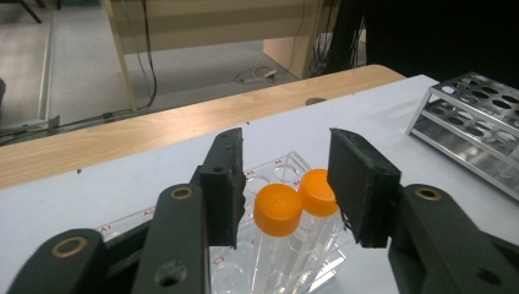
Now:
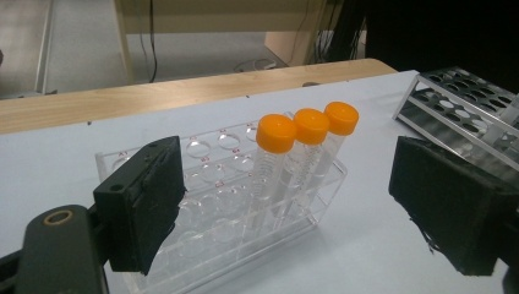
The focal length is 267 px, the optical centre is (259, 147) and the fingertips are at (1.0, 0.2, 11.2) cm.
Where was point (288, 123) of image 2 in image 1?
[291, 196]
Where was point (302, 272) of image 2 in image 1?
out of view
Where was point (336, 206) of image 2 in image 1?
[354, 255]
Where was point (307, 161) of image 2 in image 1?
[319, 232]
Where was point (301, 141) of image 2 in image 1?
[310, 212]
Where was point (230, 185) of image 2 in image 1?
[232, 262]
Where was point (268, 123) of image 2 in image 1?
[267, 198]
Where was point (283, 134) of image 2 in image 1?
[284, 214]
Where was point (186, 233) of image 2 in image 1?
out of view
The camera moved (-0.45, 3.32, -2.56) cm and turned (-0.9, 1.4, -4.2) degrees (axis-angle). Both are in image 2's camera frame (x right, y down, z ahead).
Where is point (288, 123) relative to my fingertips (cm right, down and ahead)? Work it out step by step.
Match in image 1: (291, 196)
Lens distortion: small
Corrected for the turn = (291, 196) rotated by (0.9, -1.4, 4.2) degrees = (281, 194)
Shift in y = 194 - 123 = 71 px
Pixels from centre = 194 - 147 = 47 px
Depth = (focal length * move down - pixels from centre * move ahead) / shift = (267 * 3.32 - 47 * (-2.56)) / 71 = (886.44 - (-120.32)) / 71 = 1006.76 / 71 = 14.2 cm
Right of the camera = (x - centre x) * depth / focal length = (288 - 259) * 14.2 / 267 = 1.5 cm
Down from the camera = (y - centre y) * depth / focal length = (123 - 147) * 14.2 / 267 = -1.3 cm
From the fingertips = (right, down, depth) - fingertips = (1.5, -1.3, 14.2) - (1.0, 0.2, 11.2) = (0.5, -1.5, 3.0) cm
Would closing now pinch that exact spot? no
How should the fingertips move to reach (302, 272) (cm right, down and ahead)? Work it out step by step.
Match in image 1: out of view, so can't triangulate
Depth: about 20.7 cm
Right of the camera = (x - centre x) * depth / focal length = (302 - 259) * 20.7 / 267 = 3.3 cm
Down from the camera = (y - centre y) * depth / focal length = (272 - 147) * 20.7 / 267 = 9.7 cm
From the fingertips = (right, down, depth) - fingertips = (3.3, 9.7, 20.7) - (1.0, 0.2, 11.2) = (2.3, 9.5, 9.5) cm
Would closing now pinch that exact spot? no
